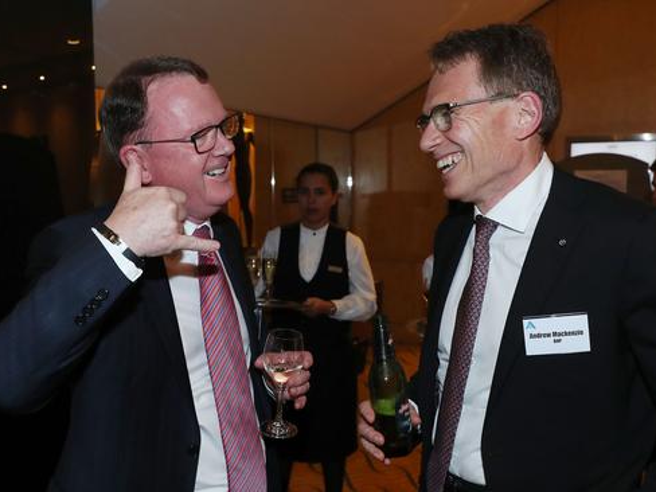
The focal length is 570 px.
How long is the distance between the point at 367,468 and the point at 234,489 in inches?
118

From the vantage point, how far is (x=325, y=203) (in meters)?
3.97

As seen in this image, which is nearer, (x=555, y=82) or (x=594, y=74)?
(x=555, y=82)

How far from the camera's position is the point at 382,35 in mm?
5657

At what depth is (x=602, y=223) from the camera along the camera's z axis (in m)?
1.35

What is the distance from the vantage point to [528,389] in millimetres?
1369

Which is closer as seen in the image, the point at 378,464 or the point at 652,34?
the point at 378,464

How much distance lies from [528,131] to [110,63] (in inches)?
127

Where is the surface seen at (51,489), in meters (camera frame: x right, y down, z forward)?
(-0.66, 0.58, 1.34)

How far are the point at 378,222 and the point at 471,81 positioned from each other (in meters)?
6.53

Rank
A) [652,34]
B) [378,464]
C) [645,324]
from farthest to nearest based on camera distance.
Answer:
[652,34]
[378,464]
[645,324]

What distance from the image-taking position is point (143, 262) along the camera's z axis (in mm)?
1146

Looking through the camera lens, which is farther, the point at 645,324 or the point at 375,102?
the point at 375,102

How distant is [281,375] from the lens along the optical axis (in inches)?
63.6

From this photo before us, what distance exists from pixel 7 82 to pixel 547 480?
2.48m

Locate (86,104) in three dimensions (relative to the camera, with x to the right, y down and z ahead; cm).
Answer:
(-120, -70, 279)

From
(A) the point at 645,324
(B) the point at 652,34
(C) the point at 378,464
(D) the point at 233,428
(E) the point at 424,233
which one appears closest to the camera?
(A) the point at 645,324

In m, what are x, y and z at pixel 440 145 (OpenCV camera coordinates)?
(0.32, -0.28, 1.62)

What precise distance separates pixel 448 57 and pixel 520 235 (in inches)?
21.3

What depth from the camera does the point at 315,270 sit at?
3.81 metres

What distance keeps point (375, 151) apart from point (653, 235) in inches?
269

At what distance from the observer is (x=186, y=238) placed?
116cm

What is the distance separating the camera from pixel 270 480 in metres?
1.66
